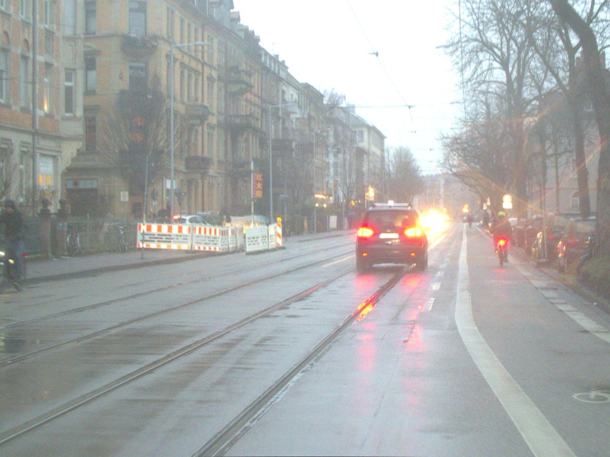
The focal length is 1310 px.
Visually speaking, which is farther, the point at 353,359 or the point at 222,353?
the point at 222,353

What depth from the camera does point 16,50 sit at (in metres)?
54.1

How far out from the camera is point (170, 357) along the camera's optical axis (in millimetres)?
50503

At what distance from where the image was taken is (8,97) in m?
52.5

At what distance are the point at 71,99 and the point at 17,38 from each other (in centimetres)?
666

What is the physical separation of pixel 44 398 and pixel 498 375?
14.1 ft

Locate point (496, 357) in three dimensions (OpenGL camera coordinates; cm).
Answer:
(202, -136, -1383)

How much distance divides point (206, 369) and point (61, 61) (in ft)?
55.9

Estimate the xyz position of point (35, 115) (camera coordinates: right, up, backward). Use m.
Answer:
(-11.53, 4.82, -55.83)

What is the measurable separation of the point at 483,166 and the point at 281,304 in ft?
117

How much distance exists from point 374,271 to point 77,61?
30.7m

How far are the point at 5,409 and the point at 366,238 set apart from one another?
2474 centimetres

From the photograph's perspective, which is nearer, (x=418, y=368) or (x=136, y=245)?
(x=418, y=368)

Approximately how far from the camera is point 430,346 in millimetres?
14846

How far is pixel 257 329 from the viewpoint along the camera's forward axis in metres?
50.7

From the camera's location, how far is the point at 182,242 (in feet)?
167

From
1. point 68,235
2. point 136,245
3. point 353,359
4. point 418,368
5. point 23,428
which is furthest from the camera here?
point 136,245

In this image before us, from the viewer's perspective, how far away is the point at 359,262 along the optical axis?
34.2 meters

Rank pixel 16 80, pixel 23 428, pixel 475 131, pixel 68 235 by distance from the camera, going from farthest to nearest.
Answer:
1. pixel 16 80
2. pixel 68 235
3. pixel 475 131
4. pixel 23 428

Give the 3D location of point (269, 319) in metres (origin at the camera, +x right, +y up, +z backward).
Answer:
(-1.39, -3.53, -50.84)

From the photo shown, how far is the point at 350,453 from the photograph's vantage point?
8261mm

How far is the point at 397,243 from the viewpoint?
111 feet
